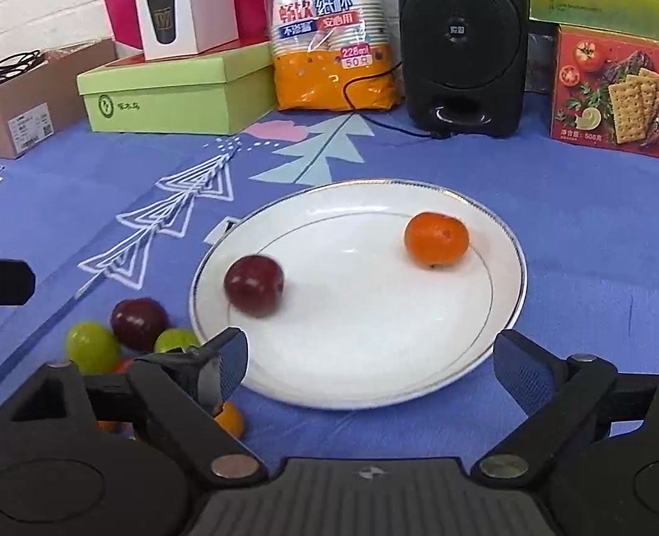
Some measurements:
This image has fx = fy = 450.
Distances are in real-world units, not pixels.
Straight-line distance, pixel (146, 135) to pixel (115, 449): 558 millimetres.
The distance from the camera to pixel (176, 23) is 478 millimetres.
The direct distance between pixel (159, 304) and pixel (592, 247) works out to 292 millimetres.
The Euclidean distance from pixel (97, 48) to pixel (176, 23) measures 281 millimetres.
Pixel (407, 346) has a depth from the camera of 248 millimetres.
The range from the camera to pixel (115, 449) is 60 millimetres.
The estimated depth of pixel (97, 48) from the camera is 647 millimetres.
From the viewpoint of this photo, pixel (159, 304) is 275 millimetres away.
